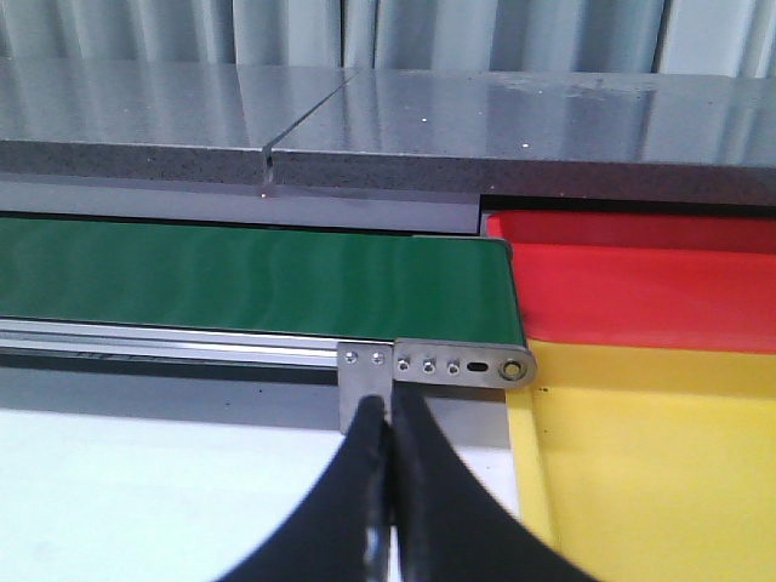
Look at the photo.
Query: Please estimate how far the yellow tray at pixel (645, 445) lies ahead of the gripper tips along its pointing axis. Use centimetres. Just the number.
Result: 20.7
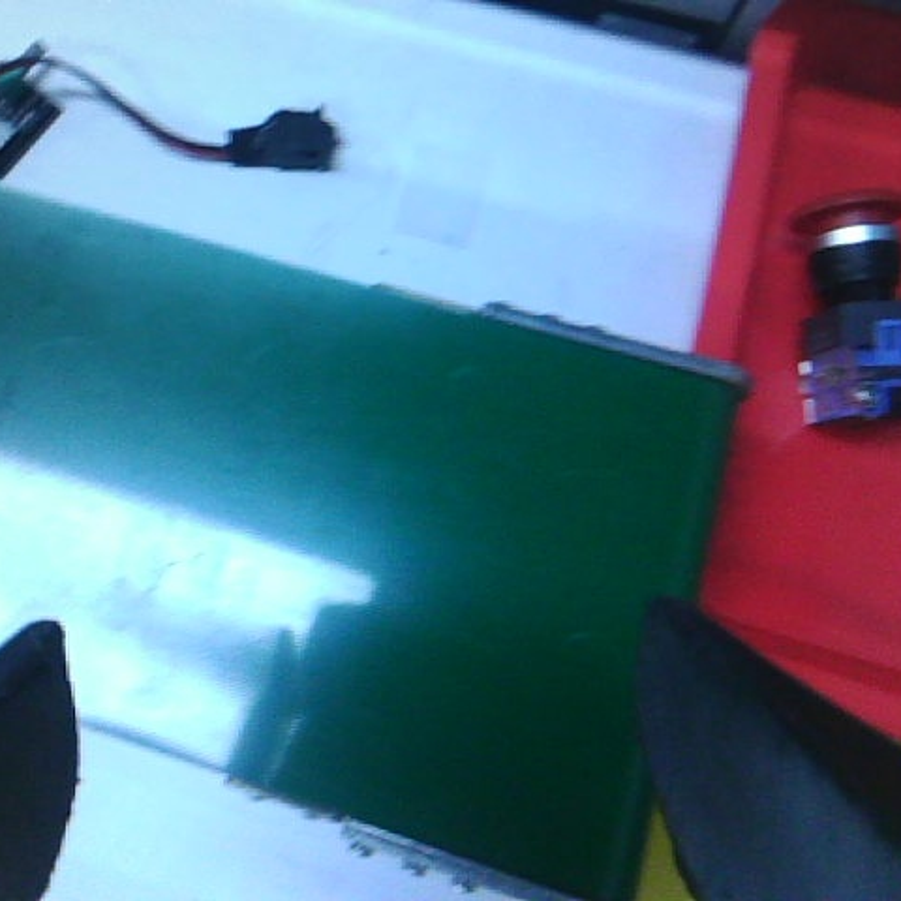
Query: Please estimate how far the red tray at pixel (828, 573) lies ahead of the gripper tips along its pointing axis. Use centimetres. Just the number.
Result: 18.2
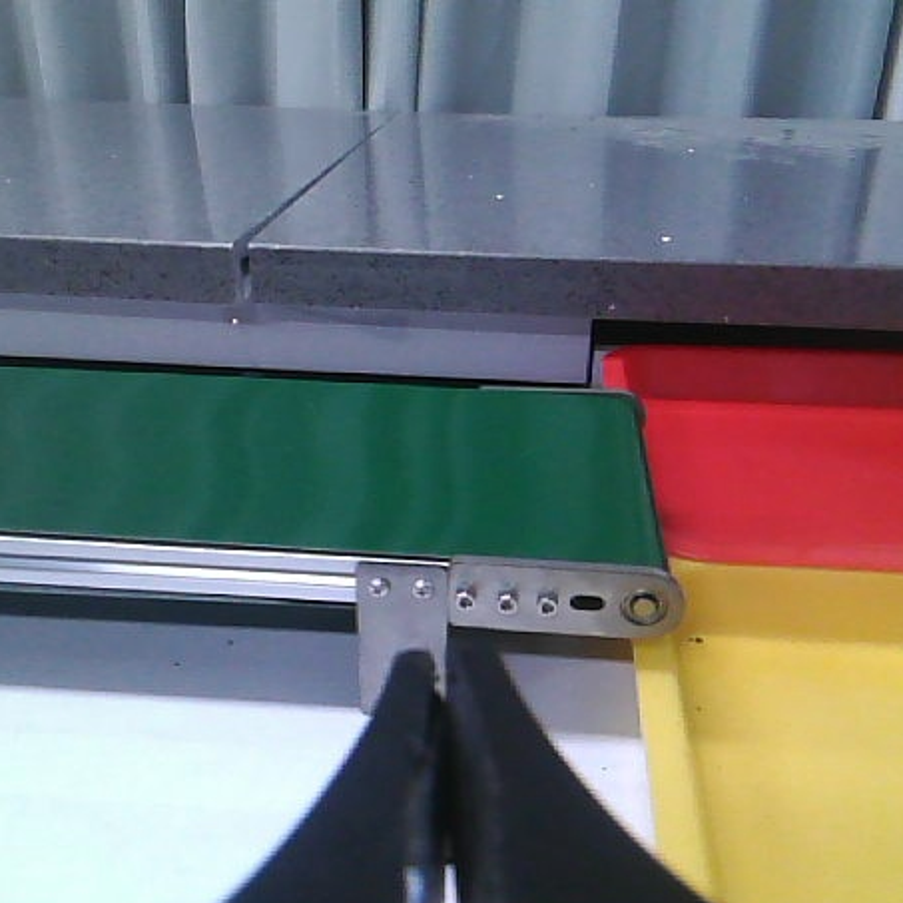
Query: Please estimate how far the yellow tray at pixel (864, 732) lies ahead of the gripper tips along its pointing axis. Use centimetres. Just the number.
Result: 20.6
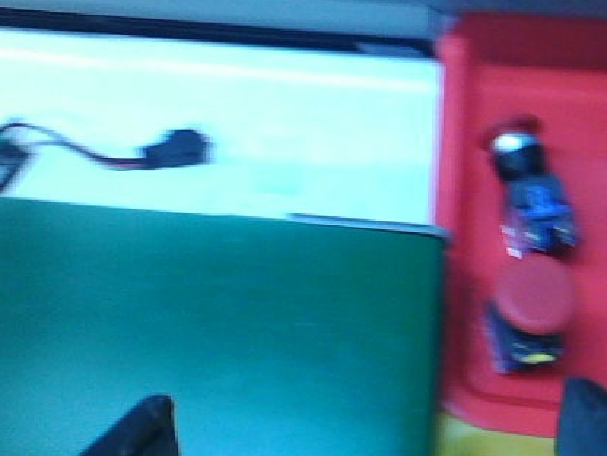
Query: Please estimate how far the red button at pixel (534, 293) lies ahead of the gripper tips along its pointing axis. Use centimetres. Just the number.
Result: 19.8
